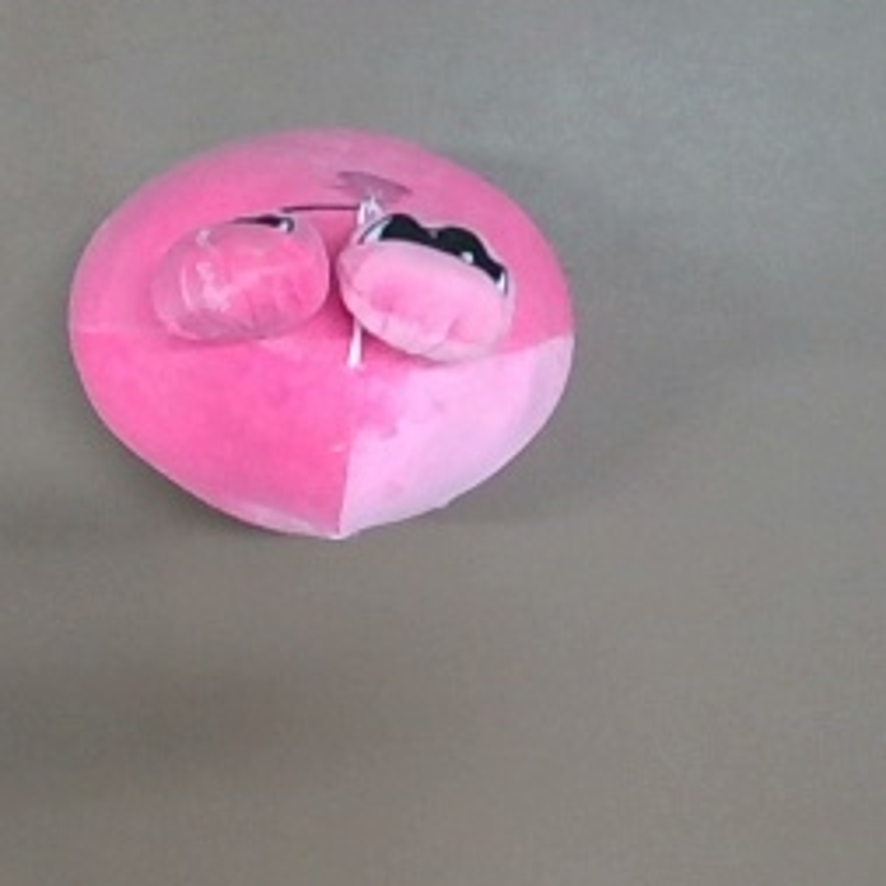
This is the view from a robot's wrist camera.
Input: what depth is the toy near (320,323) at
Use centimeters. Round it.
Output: Approximately 43cm.
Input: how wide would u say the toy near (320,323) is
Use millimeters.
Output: Best guess: 182mm.
